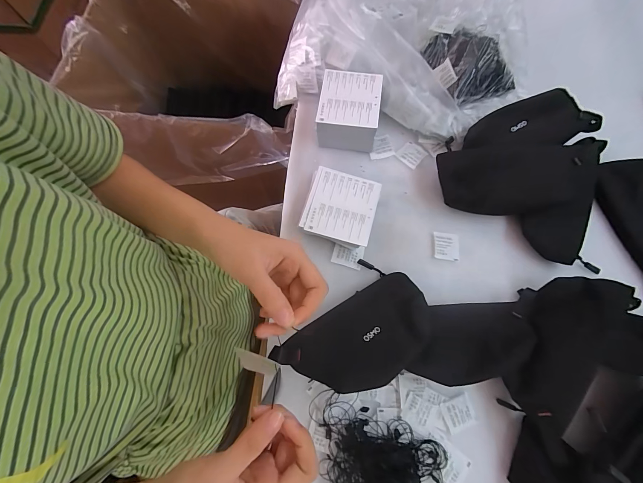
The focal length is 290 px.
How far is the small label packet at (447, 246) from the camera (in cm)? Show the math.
Opposite edges: (446, 233), (446, 260)
Physical size ≈ 4.1 cm
Apparent size = 260 - 233 = 27 px
Distance = focal length · physical size / apparent size = 290 · 4.1 / 27 = 44.0 cm
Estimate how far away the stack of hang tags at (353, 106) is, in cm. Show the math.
Opposite edges: (351, 71), (342, 149)
Physical size ≈ 12.4 cm
Apparent size = √((351 - 342)² + (149 - 71)²) = 79 px
Distance = focal length · physical size / apparent size = 290 · 12.4 / 79 = 45.5 cm
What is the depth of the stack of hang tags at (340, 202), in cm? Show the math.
Opposite edges: (307, 198), (374, 218)
Physical size ≈ 10.2 cm
Apparent size = √((374 - 307)² + (218 - 198)²) = 70 px
Distance = focal length · physical size / apparent size = 290 · 10.2 / 70 = 42.3 cm
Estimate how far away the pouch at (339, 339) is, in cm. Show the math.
Opposite edges: (281, 365), (411, 280)
Physical size ≈ 17.4 cm
Apparent size = √((411 - 281)² + (365 - 280)²) = 155 px
Distance = focal length · physical size / apparent size = 290 · 17.4 / 155 = 32.6 cm
